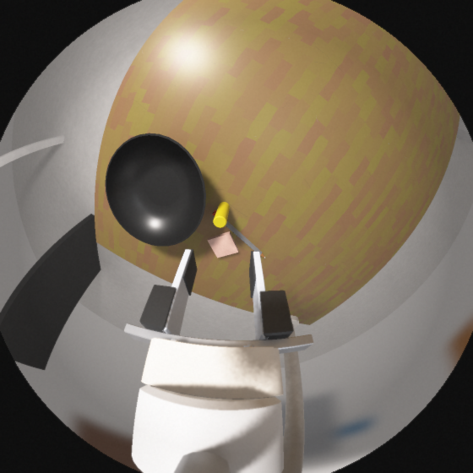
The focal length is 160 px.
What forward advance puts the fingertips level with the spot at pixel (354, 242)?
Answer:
The gripper's remaining advance to be level with the spot at pixel (354, 242) is 152 millimeters.
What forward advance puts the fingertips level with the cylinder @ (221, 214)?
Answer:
The gripper's remaining advance to be level with the cylinder @ (221, 214) is 111 millimeters.
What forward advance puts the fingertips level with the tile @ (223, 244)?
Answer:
The gripper's remaining advance to be level with the tile @ (223, 244) is 154 millimeters.
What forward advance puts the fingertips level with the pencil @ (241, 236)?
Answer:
The gripper's remaining advance to be level with the pencil @ (241, 236) is 153 millimeters.
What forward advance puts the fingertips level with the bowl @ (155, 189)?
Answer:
The gripper's remaining advance to be level with the bowl @ (155, 189) is 165 millimeters.
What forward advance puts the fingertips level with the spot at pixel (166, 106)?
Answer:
The gripper's remaining advance to be level with the spot at pixel (166, 106) is 172 millimeters.
